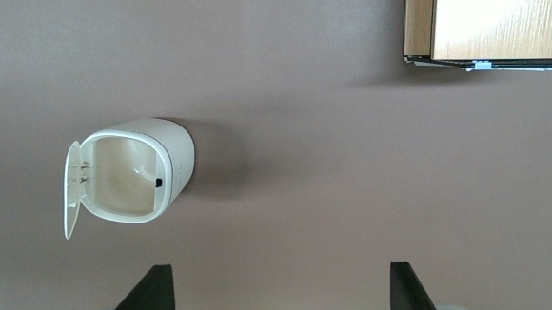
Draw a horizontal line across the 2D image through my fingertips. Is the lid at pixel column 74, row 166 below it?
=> no
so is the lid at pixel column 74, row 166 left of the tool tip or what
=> yes
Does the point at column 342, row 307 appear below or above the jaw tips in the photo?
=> below
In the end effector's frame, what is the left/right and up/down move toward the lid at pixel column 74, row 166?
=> 0.301 m left, then 0.032 m down
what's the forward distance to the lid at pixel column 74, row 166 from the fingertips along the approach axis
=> about 0.323 m
